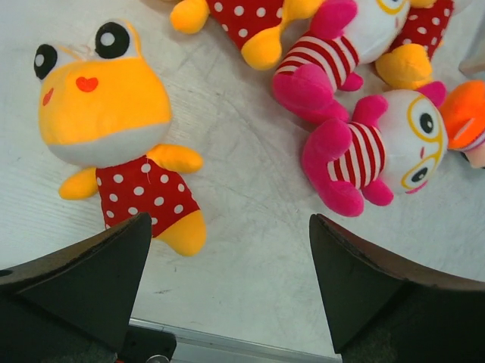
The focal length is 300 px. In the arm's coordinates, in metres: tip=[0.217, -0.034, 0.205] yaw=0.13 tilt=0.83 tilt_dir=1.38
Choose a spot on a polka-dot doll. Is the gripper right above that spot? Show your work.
Polka-dot doll: pixel (104, 111)
Going straight down, the gripper lands at: (189, 187)
Error right in the image ≈ -0.067 m
Error up in the image ≈ 0.062 m
Image right, in the arm's axes = (cos(yaw), sin(yaw)) = (cos(0.13), sin(0.13)) = (0.992, 0.130)
Image up, in the arm's axes = (-sin(yaw), cos(yaw)) = (-0.130, 0.992)
Move = error right × image right + error up × image up = -0.067 × (0.992, 0.130) + 0.062 × (-0.130, 0.992) = (-0.075, 0.053) m
New position = tip + move = (0.217, -0.034) + (-0.075, 0.053) = (0.142, 0.019) m
Distance to move = √((-0.075)² + 0.053²) = 0.092 m
Lined up (within 0.02 m)? 0.092 ≥ 0.02, so no
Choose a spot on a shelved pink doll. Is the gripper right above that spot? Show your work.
Shelved pink doll: pixel (351, 32)
Going straight down, the gripper lands at: (189, 187)
Error right in the image ≈ 0.145 m
Error up in the image ≈ 0.145 m
Image right, in the arm's axes = (cos(yaw), sin(yaw)) = (cos(0.13), sin(0.13)) = (0.992, 0.130)
Image up, in the arm's axes = (-sin(yaw), cos(yaw)) = (-0.130, 0.992)
Move = error right × image right + error up × image up = 0.145 × (0.992, 0.130) + 0.145 × (-0.130, 0.992) = (0.125, 0.163) m
New position = tip + move = (0.217, -0.034) + (0.125, 0.163) = (0.342, 0.129) m
Distance to move = √(0.125² + 0.163²) = 0.205 m
Lined up (within 0.02 m)? 0.205 ≥ 0.02, so no
